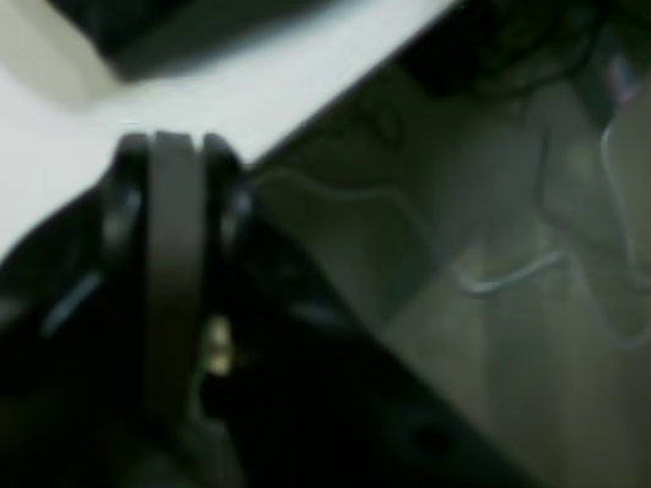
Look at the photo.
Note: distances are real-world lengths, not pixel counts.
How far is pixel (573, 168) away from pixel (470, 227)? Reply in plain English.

A straight line from pixel (573, 168) to pixel (470, 227) would be 0.215 m long.

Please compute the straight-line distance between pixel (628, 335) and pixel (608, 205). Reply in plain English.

The direct distance between pixel (628, 335) and pixel (608, 205) works out to 0.216 m.

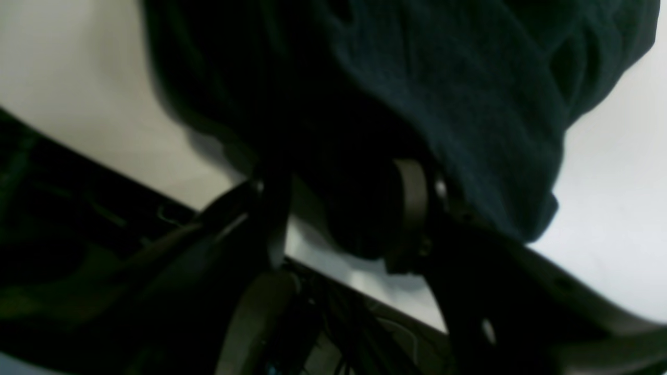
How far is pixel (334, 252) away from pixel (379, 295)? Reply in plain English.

A straight line from pixel (334, 252) to pixel (379, 295) would be 0.034 m long.

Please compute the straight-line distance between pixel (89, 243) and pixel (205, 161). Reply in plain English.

The direct distance between pixel (89, 243) and pixel (205, 161) works out to 0.817 m.

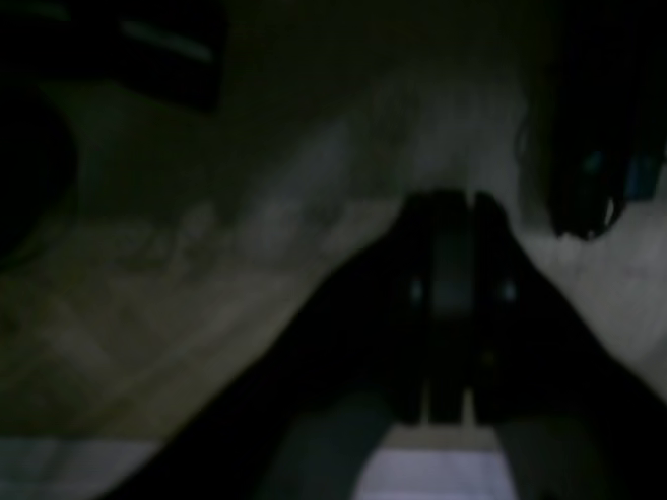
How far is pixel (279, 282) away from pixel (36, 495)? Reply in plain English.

A straight line from pixel (279, 282) to pixel (36, 495) would be 0.819 m long.

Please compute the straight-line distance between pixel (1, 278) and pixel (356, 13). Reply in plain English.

The direct distance between pixel (1, 278) and pixel (356, 13) works out to 0.721 m.

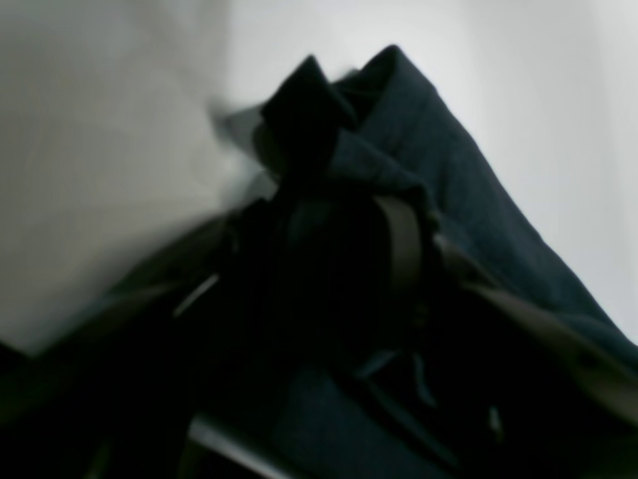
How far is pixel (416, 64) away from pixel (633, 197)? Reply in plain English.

A straight line from pixel (416, 64) to pixel (633, 197) would be 0.177 m long.

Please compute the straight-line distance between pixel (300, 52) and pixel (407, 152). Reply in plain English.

The direct distance between pixel (300, 52) and pixel (407, 152) works out to 0.050 m.

